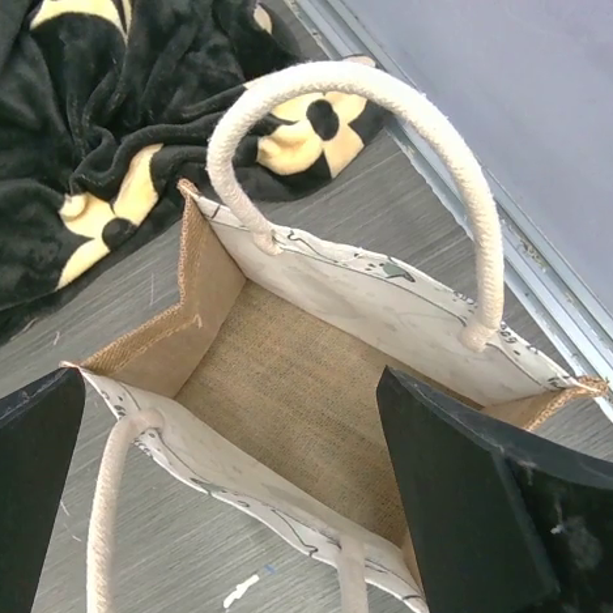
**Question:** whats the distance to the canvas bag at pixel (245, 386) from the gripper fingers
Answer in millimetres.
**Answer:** approx. 251 mm

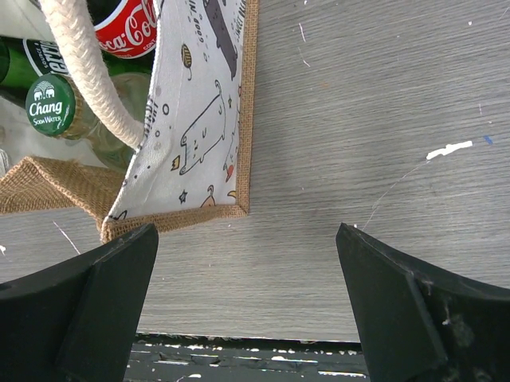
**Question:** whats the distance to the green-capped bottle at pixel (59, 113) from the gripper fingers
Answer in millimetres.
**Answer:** approx. 98 mm

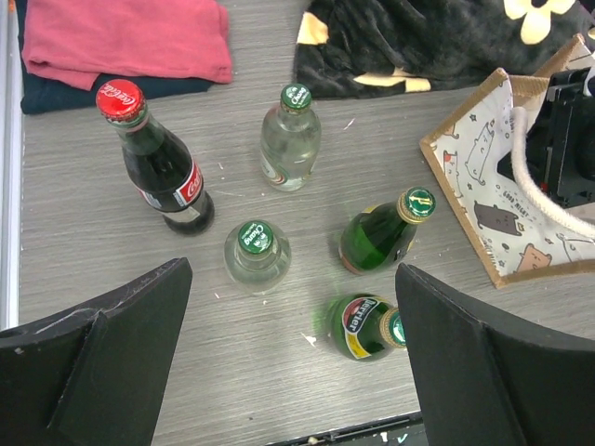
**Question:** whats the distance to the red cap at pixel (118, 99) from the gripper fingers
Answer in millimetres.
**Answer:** approx. 158 mm

